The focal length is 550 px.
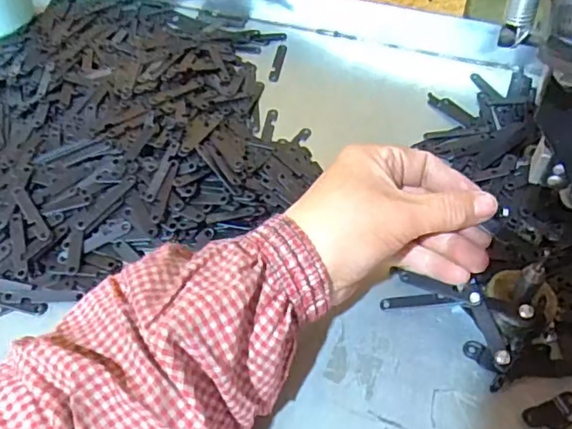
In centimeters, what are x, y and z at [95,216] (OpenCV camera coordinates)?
(-13.1, 0.1, 37.9)

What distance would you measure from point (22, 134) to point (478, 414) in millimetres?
390

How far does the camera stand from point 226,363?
24.1 centimetres

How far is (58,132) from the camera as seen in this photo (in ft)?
1.421

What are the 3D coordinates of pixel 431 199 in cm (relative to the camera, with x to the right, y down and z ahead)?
(7.7, -0.8, 29.2)

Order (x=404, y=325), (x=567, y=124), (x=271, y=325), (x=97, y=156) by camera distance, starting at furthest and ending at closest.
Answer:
(x=97, y=156) > (x=404, y=325) > (x=271, y=325) > (x=567, y=124)

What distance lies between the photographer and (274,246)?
271 mm

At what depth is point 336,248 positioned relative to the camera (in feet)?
0.906

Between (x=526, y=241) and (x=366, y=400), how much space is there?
0.151m

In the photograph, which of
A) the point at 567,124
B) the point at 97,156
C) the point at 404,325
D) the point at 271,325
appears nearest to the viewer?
the point at 567,124

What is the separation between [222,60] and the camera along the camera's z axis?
1.624 feet

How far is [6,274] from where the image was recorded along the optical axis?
1.177 ft

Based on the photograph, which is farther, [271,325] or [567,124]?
[271,325]

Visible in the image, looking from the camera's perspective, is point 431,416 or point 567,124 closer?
point 567,124

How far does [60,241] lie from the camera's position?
1.216 ft

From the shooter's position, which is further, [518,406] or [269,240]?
[518,406]

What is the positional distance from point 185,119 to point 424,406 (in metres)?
0.263

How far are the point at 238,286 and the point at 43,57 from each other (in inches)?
14.71

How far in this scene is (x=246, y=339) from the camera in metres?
0.257

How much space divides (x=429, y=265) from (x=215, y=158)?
16.9cm

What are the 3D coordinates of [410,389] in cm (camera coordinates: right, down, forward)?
(7.1, 9.9, 31.3)

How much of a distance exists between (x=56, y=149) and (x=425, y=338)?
0.984 feet

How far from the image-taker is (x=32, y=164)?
410 millimetres
